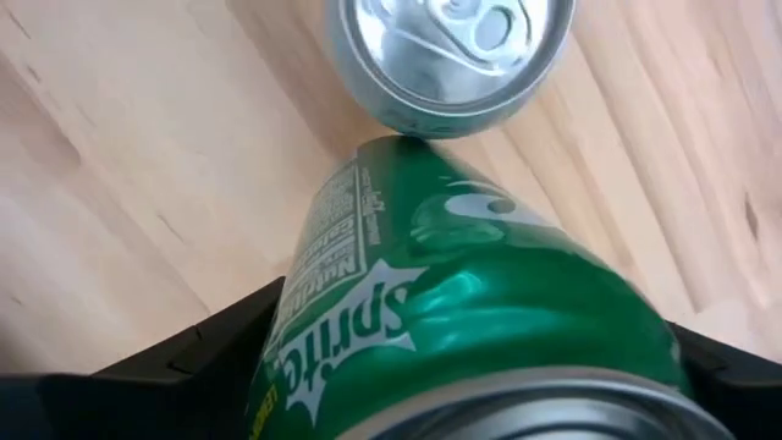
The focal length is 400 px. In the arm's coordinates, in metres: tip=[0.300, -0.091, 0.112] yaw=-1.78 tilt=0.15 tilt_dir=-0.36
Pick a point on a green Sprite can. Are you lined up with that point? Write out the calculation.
Green Sprite can: at (464, 304)
Where the gripper would land: (402, 212)
Offset right in the image: about -0.002 m
Offset up in the image: about 0.019 m (measured in the arm's xy plane; from this camera angle, the point appears below the landing spot)
Image right, in the arm's axes = (cos(yaw), sin(yaw)) = (cos(-1.78), sin(-1.78)) = (-0.208, -0.978)
Image up, in the arm's axes = (-sin(yaw), cos(yaw)) = (0.978, -0.208)
Move = offset right * image right + offset up * image up = -0.002 * (-0.208, -0.978) + 0.019 * (0.978, -0.208) = (0.019, -0.002) m
New position = tip + move = (0.300, -0.091) + (0.019, -0.002) = (0.319, -0.093) m
Length of the move = sqrt(0.019^2 + (-0.002)^2) = 0.019 m
Lined up (within 0.02 m)? 0.019 < 0.02, so yes
